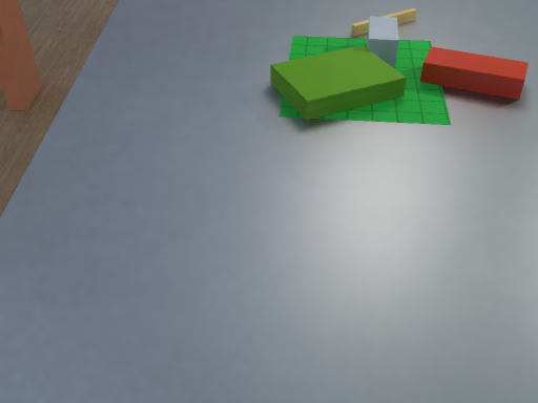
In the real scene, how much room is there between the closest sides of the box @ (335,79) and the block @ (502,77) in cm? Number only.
4.5
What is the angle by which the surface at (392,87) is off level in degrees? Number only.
90
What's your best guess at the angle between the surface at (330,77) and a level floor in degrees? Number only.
0
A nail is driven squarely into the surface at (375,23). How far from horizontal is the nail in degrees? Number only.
90
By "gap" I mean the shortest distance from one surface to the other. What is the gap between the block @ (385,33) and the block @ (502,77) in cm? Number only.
4.3
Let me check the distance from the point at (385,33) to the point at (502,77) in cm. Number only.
18.4
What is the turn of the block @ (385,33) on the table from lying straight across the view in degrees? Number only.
82
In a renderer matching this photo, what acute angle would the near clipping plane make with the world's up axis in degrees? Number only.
39
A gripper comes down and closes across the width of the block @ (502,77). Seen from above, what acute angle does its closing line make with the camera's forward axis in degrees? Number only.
23
